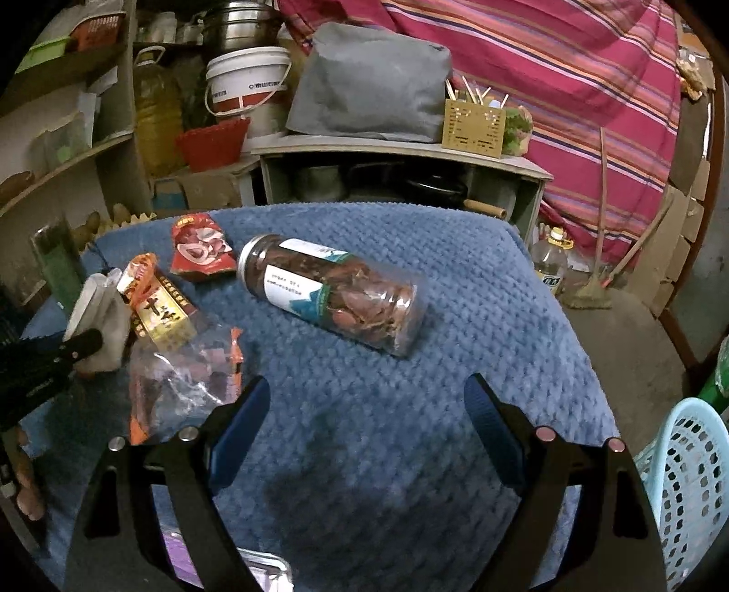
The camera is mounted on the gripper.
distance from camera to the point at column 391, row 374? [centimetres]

18.0cm

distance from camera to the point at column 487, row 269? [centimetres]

26.3cm

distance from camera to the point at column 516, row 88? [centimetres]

69.3cm

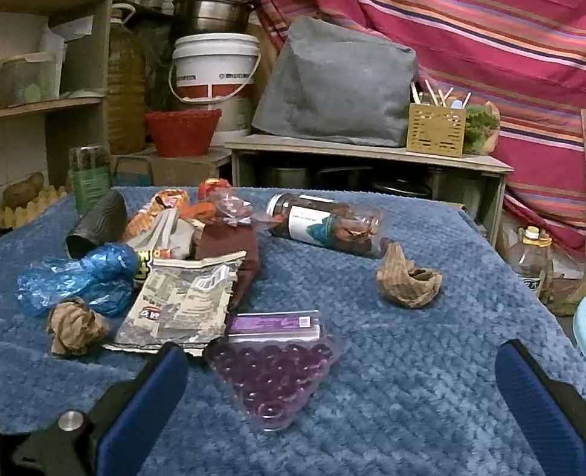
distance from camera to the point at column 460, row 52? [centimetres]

109.3cm

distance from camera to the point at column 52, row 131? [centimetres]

94.0cm

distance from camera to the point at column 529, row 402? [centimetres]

7.6cm

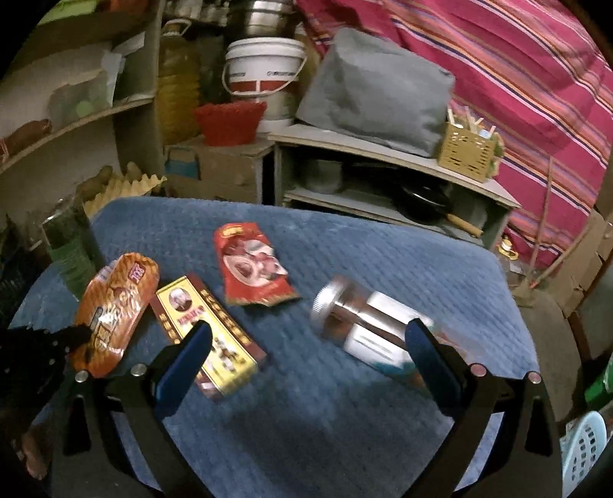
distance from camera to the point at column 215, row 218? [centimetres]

30.8cm

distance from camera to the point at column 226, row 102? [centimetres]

74.8cm

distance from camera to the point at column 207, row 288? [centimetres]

23.0cm

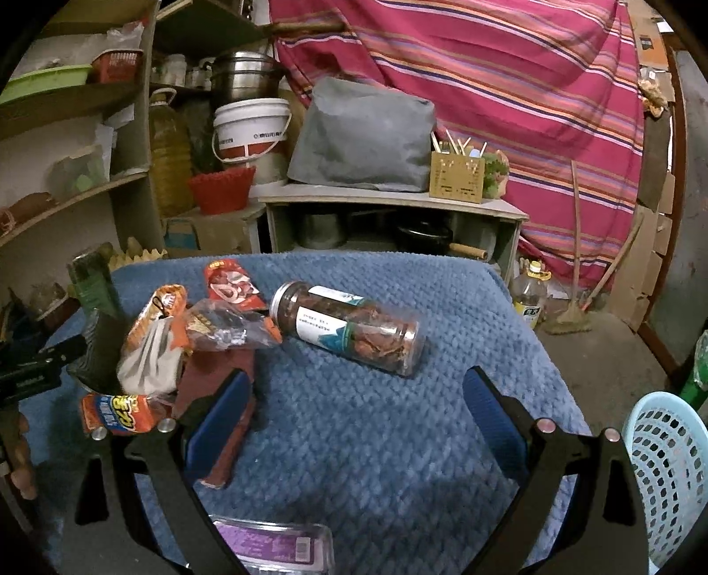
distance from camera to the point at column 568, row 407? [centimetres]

17.4cm

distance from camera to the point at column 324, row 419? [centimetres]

19.6cm

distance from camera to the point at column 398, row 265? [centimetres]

40.4cm

